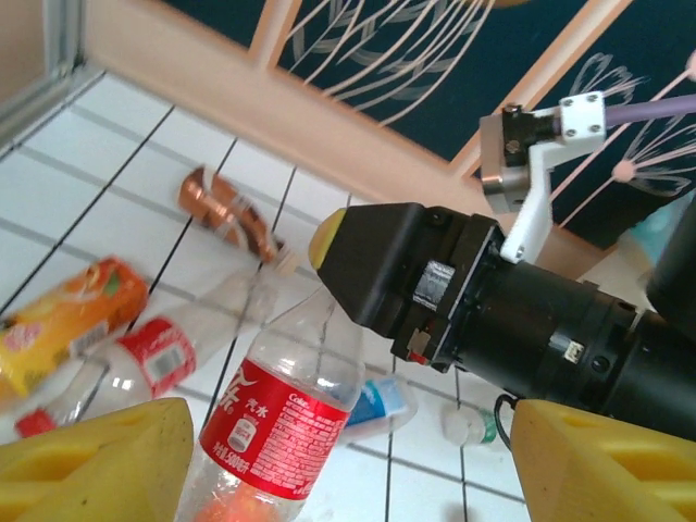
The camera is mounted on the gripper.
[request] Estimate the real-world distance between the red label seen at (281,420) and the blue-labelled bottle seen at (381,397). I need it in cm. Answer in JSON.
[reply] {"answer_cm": 26.3}
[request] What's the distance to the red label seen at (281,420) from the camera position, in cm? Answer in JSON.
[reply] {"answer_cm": 19.0}
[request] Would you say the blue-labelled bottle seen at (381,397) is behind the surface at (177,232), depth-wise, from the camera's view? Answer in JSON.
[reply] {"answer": false}
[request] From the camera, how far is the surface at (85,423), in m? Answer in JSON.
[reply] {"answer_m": 0.078}
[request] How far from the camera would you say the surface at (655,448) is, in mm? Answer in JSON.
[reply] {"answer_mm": 70}
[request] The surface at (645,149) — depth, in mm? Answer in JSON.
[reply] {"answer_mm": 640}
